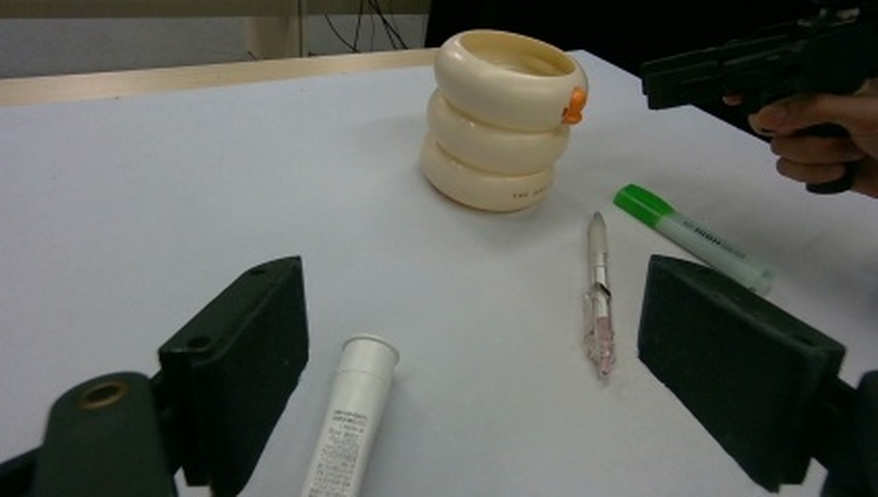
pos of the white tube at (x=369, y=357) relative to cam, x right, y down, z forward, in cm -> (-2.8, 4.6, 19.0)
